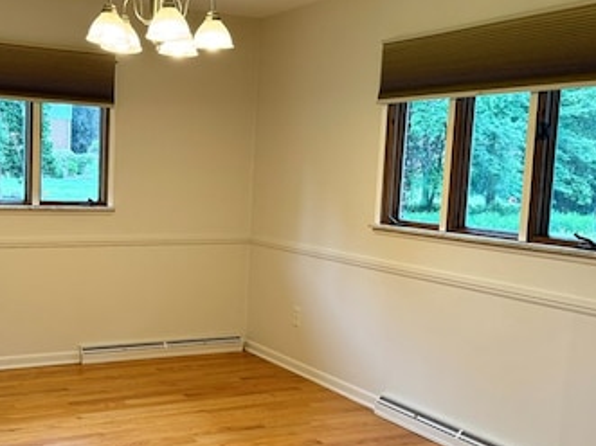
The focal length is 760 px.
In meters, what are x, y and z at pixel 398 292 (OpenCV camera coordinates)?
(0.52, 0.37, 4.12)

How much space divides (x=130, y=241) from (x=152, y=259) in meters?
0.20

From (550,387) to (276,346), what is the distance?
2104 millimetres

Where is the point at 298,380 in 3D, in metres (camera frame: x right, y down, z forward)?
(-0.01, 0.97, 4.72)

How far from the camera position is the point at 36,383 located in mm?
4218

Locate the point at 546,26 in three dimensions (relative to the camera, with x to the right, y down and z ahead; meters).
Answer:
(1.01, -0.82, 3.36)

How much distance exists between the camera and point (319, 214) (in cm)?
468

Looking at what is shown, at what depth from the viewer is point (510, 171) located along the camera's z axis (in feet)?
11.9

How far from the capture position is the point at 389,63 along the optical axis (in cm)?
412

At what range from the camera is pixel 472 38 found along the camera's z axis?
368 centimetres

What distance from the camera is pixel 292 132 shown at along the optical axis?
491cm

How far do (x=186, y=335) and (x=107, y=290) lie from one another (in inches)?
26.4

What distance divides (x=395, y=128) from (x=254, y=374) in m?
1.75

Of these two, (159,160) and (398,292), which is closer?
(398,292)

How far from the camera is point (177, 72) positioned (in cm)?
492

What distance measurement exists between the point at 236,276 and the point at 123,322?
0.89 meters

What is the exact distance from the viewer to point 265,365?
500cm

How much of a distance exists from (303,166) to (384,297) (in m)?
1.05

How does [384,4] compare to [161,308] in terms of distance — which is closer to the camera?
[384,4]

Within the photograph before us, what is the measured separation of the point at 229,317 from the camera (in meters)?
5.32

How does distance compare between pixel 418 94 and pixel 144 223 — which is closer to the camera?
pixel 418 94
